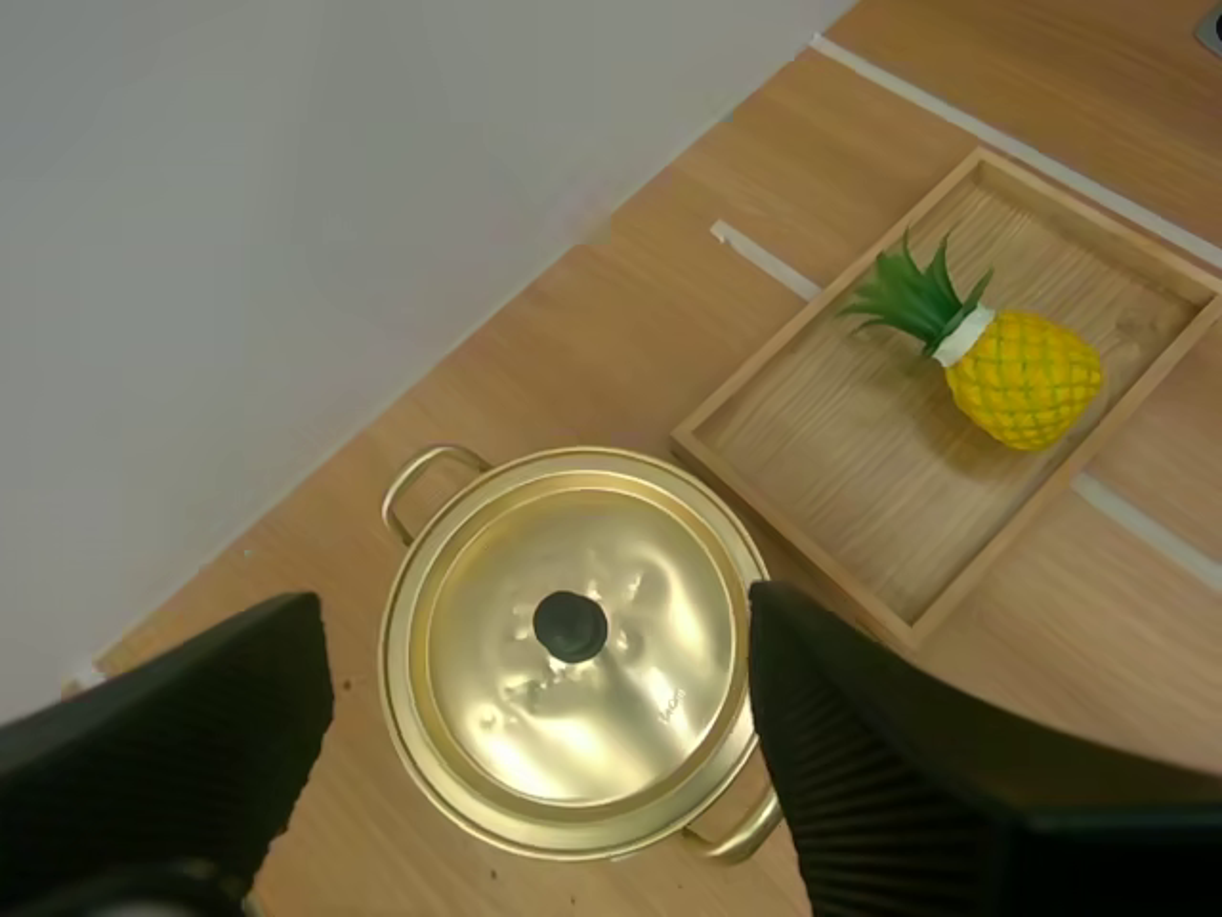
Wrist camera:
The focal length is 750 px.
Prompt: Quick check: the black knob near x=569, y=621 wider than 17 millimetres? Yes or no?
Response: Yes

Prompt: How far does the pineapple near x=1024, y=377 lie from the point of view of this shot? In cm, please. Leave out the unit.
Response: 34.1

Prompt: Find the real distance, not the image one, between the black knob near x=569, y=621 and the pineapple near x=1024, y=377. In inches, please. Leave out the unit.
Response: 9.3

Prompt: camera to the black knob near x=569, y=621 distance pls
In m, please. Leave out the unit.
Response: 0.287

